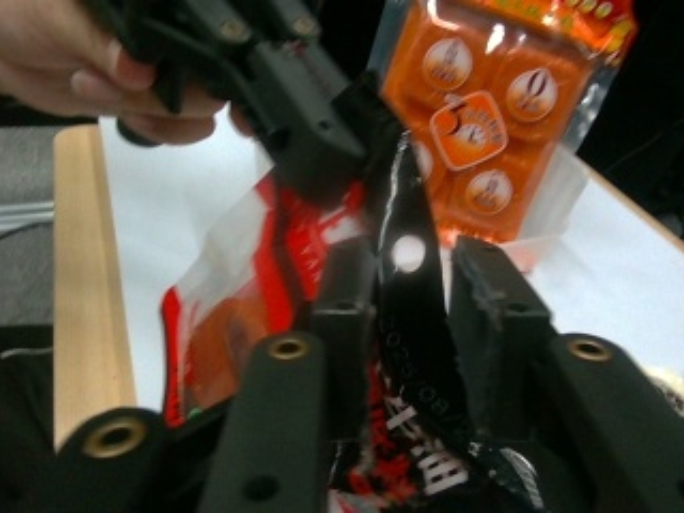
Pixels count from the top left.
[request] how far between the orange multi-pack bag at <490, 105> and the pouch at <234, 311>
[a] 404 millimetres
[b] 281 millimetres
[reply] b
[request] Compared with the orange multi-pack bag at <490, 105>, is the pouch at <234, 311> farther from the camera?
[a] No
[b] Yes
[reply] a
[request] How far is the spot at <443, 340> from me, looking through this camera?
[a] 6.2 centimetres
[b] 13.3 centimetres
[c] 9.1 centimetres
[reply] c
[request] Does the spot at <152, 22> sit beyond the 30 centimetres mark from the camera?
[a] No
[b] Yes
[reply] a
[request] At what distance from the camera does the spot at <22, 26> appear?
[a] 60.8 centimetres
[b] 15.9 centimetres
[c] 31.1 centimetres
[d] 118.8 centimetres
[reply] b
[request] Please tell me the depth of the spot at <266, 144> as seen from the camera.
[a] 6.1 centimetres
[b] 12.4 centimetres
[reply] b
